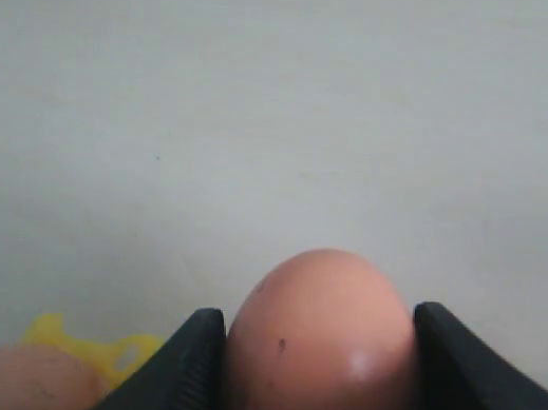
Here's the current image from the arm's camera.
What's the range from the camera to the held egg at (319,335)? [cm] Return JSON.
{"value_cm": 9.7}
